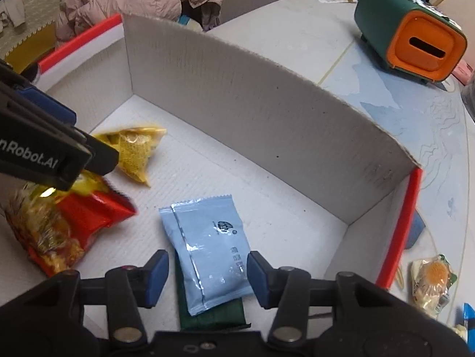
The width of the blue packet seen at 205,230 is 5.0 centimeters.
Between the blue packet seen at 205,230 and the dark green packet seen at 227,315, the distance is 6.5 centimeters.
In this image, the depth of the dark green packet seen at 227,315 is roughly 18.1 centimeters.
